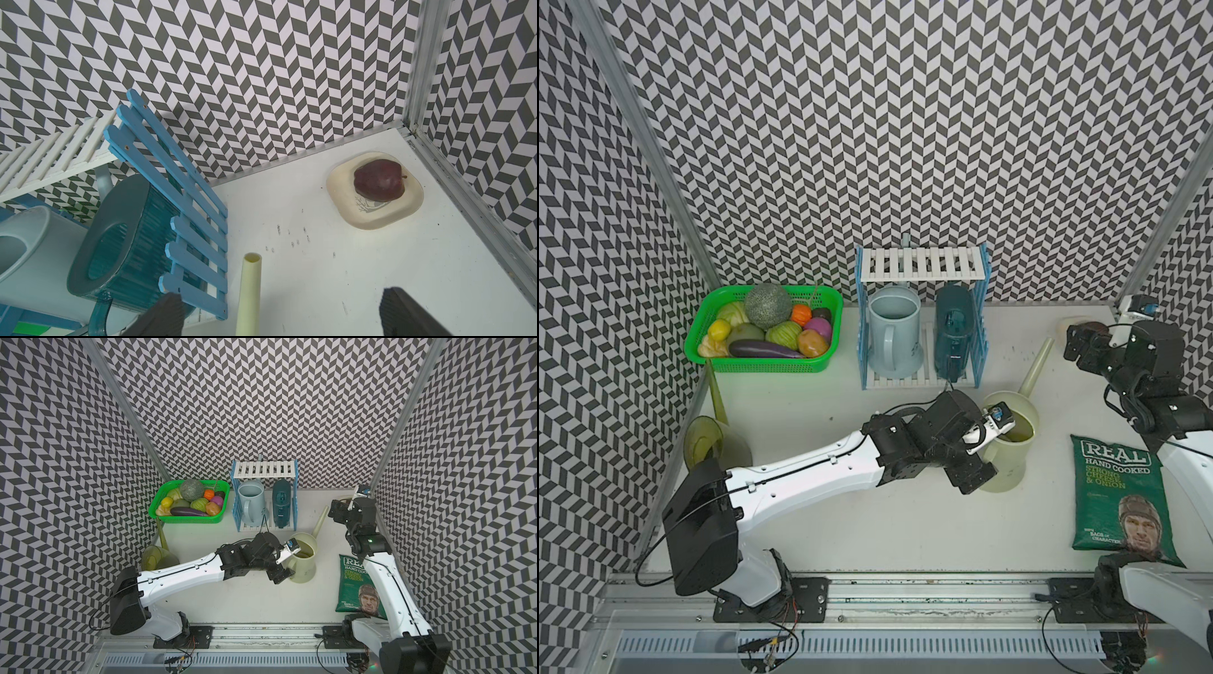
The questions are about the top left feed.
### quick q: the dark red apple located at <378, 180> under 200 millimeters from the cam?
nope

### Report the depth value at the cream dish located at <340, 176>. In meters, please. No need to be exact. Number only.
0.47

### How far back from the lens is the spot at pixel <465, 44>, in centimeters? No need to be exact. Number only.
37

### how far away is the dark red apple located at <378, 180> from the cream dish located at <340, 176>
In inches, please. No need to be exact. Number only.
4

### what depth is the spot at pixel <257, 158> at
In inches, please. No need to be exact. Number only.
23

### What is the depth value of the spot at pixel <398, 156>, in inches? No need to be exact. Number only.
19

